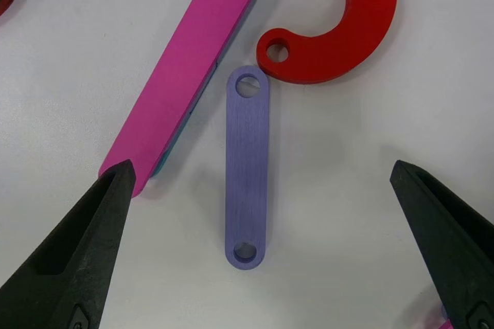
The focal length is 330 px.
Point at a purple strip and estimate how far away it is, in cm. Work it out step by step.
Pixel: (245, 169)
Edge pixels: (245, 269), (248, 65)
Size in pixels = √((248 - 245)² + (269 - 65)²) = 204 px
Physical size ≈ 8.9 cm
Depth = focal length × physical size / size in pixels = 330 × 8.9 / 204 = 14.4 cm
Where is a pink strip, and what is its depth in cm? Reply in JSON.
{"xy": [179, 87], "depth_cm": 13.7}
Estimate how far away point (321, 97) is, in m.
0.145
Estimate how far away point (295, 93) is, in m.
0.145
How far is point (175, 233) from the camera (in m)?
0.154
